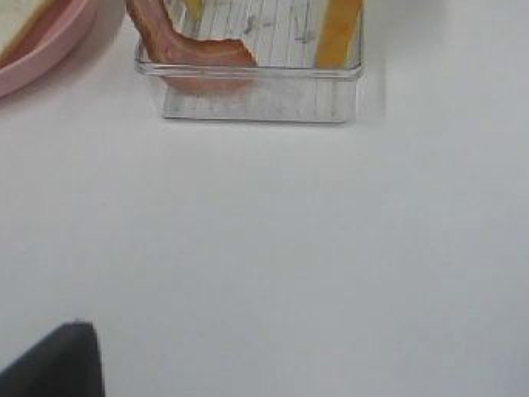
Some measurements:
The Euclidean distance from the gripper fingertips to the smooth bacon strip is 35.6 cm.
